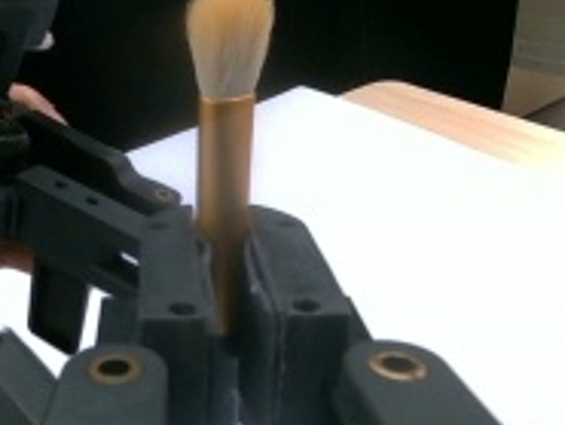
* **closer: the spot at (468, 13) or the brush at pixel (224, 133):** The brush at pixel (224, 133).
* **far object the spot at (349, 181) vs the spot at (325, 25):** The spot at (325, 25).
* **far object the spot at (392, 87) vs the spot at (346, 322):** The spot at (392, 87).
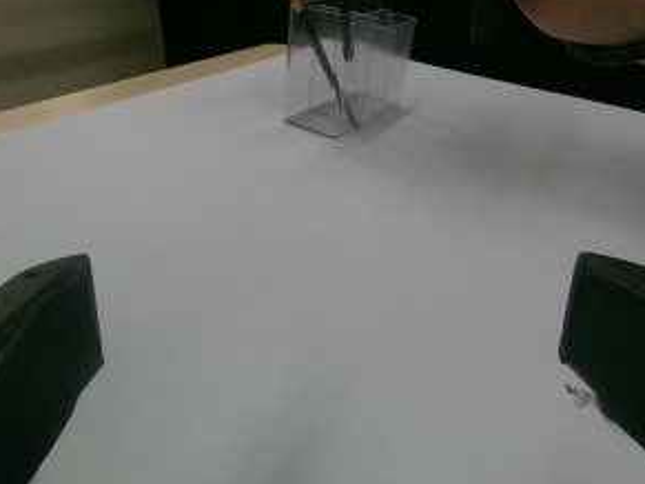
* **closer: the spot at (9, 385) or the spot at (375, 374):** The spot at (9, 385).
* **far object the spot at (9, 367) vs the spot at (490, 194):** The spot at (490, 194).
